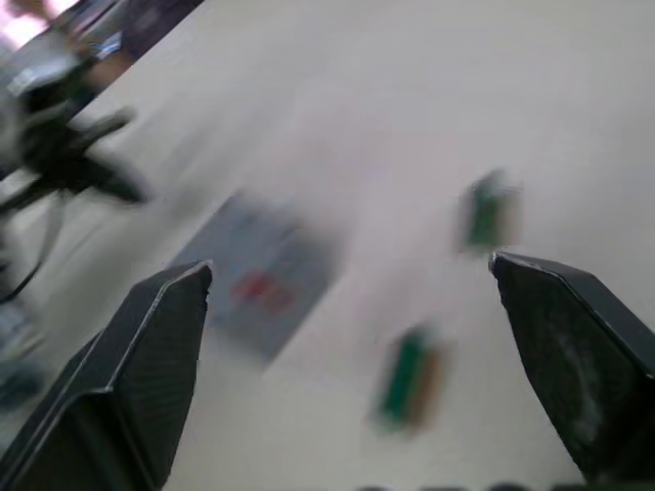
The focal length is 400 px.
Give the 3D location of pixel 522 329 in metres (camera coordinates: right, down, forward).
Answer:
(0.044, 0.019, 0.088)

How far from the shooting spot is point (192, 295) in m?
0.086

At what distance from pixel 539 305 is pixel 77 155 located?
354 millimetres

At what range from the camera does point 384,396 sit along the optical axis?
0.671 feet

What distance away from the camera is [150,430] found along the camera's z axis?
65 mm

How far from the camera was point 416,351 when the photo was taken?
212 mm

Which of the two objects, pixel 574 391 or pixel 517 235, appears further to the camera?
pixel 517 235

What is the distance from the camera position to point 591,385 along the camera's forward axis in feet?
0.219

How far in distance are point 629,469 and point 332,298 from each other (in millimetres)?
202

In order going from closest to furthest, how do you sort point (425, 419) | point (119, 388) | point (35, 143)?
1. point (119, 388)
2. point (425, 419)
3. point (35, 143)

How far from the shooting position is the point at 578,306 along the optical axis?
69 millimetres

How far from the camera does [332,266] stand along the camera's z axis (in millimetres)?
271

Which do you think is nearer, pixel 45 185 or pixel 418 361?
pixel 418 361

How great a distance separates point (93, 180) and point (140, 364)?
326 millimetres

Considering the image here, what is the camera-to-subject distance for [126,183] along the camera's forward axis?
346 mm

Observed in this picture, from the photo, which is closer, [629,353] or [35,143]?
[629,353]

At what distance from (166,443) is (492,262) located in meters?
0.085

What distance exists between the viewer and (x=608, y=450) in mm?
64

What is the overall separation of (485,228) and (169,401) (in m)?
0.213

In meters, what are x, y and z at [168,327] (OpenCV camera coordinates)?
(-0.029, 0.015, 0.072)

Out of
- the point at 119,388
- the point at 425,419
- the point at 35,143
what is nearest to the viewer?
the point at 119,388

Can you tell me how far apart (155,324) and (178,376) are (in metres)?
0.013

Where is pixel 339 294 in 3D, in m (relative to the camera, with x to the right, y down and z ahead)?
(0.007, 0.033, 0.258)
